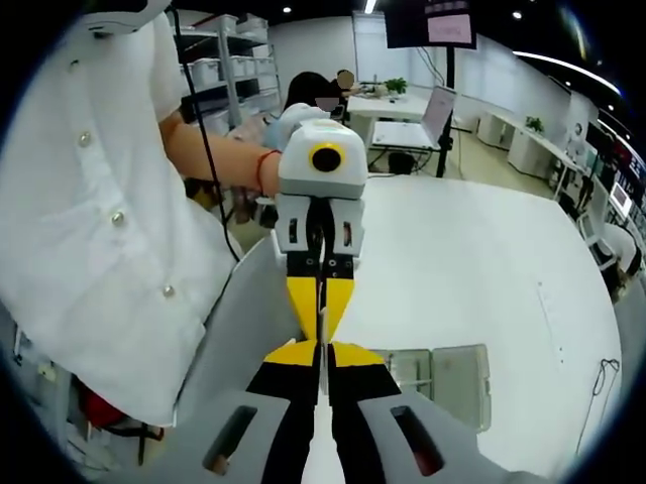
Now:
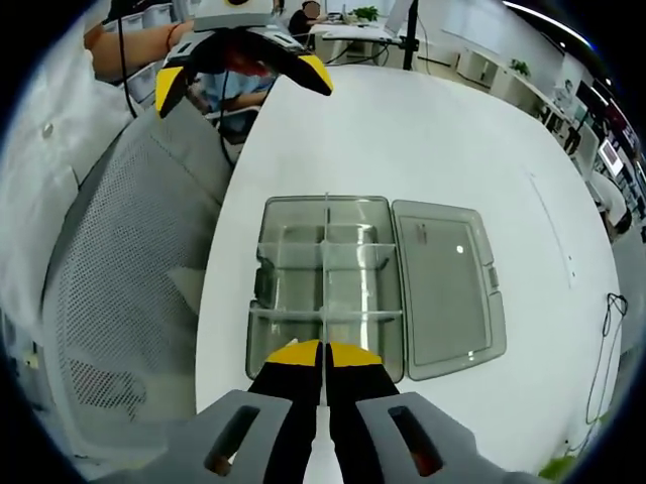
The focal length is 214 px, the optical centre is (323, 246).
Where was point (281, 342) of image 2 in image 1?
hidden
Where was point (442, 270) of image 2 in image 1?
[456, 386]
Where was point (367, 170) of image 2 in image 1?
[415, 314]
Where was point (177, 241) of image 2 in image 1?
hidden
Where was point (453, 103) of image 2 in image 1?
[479, 217]
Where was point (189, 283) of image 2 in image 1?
hidden
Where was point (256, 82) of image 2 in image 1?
hidden
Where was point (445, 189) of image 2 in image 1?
[466, 322]
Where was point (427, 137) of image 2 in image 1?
[458, 272]
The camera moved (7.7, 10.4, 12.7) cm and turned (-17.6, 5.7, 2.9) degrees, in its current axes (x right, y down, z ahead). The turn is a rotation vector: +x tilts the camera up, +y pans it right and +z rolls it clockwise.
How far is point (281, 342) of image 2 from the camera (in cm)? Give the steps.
Same point in image 1: hidden, so can't triangulate
Estimated depth ≈ 18.0 cm
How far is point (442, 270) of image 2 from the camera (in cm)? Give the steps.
Same point in image 1: (456, 386)
Lens distortion: too large to triangulate
Estimated depth ≈ 17.8 cm
